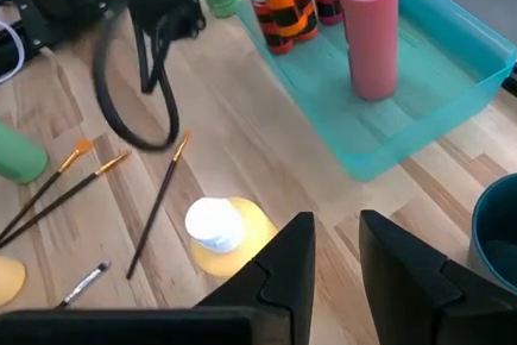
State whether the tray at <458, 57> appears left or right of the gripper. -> Right.
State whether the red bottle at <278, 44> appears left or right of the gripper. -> Left.
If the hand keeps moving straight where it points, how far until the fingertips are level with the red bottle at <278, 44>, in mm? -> 389 millimeters.
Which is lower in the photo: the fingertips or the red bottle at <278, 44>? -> The fingertips.
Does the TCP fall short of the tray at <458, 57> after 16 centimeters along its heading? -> Yep.
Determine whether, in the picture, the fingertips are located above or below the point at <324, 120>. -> Below.
